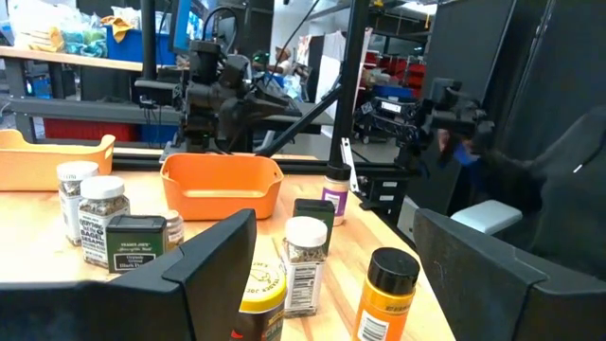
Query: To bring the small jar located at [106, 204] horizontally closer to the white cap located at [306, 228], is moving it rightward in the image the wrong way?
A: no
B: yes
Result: A
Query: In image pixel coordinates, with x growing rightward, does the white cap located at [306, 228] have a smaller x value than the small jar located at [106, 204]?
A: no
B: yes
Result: A
